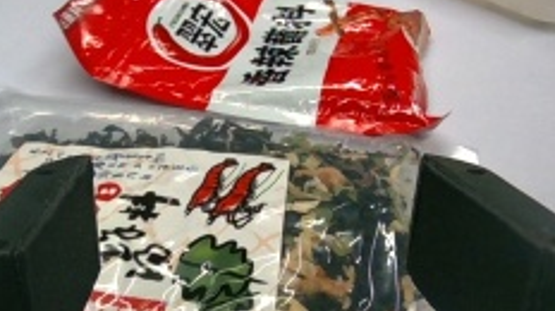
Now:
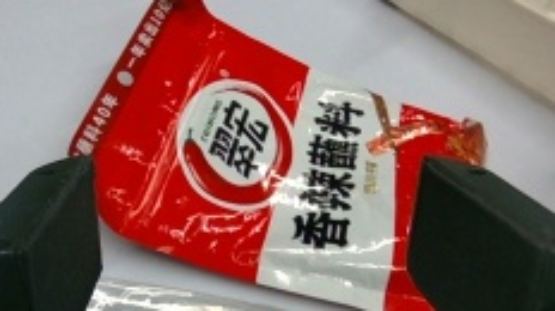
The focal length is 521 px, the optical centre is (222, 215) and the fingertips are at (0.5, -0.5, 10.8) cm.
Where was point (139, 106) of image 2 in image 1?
out of view
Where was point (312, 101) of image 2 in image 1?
[270, 7]
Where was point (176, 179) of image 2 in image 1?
[144, 47]
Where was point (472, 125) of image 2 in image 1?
[410, 11]
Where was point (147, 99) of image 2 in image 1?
out of view
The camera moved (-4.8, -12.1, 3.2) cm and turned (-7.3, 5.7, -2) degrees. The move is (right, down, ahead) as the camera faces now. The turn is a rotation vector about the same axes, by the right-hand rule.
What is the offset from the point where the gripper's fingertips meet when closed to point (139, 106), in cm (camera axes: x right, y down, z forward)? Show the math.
Match in image 1: out of view, so can't triangulate
Depth ≈ 25.8 cm
Right of the camera = (x − centre x) × depth ÷ focal length = (139 − 222) × 25.8 ÷ 521 = -4.1 cm
Down from the camera = (y − centre y) × depth ÷ focal length = (106 − 215) × 25.8 ÷ 521 = -5.4 cm
Offset = (right, down, depth) − fingertips = (-4.1, -5.4, 25.8) − (0.5, -0.5, 10.8) = (-4.6, -4.9, 15.0) cm
Between the fingers? no
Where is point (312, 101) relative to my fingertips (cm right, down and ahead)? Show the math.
Match in image 1: (270, 7)
Lens distortion: small
With the camera's turn undone = (270, 7) rotated by (7.3, -5.7, 2) degrees = (228, -72)
Shift in y = -72 − 101 = -173 px
Pixels from centre = -72 − 215 = -287 px
Depth = (focal length × move down − pixels from centre × move ahead) ÷ shift = (521 × (-12.1) − (-287) × 3.2) ÷ (-173) = (-6304.1 − (-918.4)) ÷ (-173) = -5385.7 ÷ (-173) = 31.1 cm
Right of the camera = (x − centre x) × depth ÷ focal length = (312 − 222) × 31.1 ÷ 521 = 5.4 cm
Down from the camera = (y − centre y) × depth ÷ focal length = (101 − 215) × 31.1 ÷ 521 = -6.8 cm
Offset = (right, down, depth) − fingertips = (5.4, -6.8, 31.1) − (0.5, -0.5, 10.8) = (4.9, -6.3, 20.3) cm
Between the fingers? no
